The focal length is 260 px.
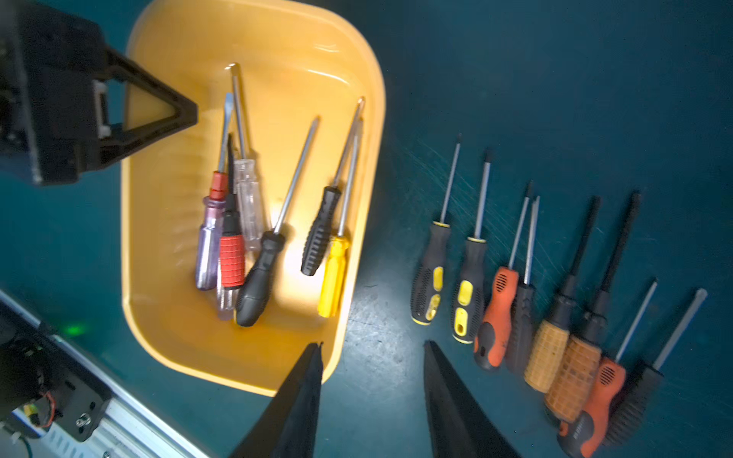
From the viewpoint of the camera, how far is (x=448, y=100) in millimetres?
222

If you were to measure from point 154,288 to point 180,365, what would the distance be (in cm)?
6.4

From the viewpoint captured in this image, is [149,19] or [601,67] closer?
[149,19]

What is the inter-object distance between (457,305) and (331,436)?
0.19 m

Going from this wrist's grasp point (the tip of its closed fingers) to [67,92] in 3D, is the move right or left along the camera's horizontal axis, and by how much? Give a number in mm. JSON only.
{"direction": "left", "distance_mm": 132}

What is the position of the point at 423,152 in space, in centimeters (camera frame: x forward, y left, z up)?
(22.8, -5.2, 5.8)

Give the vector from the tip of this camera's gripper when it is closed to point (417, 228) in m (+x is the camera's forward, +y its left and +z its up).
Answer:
(0.140, -0.048, 0.045)

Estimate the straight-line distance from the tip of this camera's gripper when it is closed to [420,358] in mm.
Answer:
178

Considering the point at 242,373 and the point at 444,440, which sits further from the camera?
the point at 242,373

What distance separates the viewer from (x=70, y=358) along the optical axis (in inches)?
12.06

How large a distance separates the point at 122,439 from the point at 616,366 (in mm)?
526

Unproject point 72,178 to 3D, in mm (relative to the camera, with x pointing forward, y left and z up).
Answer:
(135, 154, 21)

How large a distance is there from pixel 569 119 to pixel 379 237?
0.598ft

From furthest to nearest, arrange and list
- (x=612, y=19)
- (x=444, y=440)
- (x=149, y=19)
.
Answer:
(x=612, y=19) > (x=149, y=19) > (x=444, y=440)

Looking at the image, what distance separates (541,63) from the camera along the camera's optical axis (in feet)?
0.69

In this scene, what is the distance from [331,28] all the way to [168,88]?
11.1 centimetres

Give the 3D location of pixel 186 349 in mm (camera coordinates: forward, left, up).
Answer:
(208, 145, -97)

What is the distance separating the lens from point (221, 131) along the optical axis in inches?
9.35

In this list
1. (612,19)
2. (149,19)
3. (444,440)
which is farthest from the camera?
(612,19)

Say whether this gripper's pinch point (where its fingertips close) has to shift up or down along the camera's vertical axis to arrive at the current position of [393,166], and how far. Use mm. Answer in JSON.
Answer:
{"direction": "up", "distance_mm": 97}

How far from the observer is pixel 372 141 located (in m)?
0.16

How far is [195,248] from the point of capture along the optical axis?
0.25 m

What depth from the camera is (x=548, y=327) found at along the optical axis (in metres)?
0.21

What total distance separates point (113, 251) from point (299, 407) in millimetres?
340

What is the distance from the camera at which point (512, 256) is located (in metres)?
0.22

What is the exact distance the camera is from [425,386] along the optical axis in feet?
0.31
